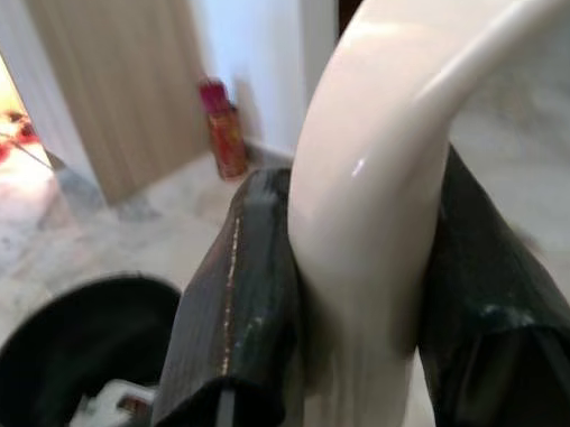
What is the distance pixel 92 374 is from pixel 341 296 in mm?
889

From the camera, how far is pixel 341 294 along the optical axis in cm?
6.3

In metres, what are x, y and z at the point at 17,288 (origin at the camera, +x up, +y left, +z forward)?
(-0.179, 0.640, 1.113)

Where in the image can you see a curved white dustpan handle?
(411, 131)

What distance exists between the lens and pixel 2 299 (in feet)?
3.583

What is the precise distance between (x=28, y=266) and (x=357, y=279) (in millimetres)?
1299

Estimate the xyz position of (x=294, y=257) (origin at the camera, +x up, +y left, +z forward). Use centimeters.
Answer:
(-0.6, -0.1, 6.3)

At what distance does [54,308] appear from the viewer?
0.764 m

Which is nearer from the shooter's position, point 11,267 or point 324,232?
point 324,232

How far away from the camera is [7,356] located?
69.1 centimetres

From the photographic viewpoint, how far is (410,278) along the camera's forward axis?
0.215 ft

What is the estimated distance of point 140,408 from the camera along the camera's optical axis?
0.807m

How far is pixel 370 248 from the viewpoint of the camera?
5.7 cm

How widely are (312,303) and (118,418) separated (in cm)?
85.8

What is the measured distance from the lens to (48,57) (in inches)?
41.48
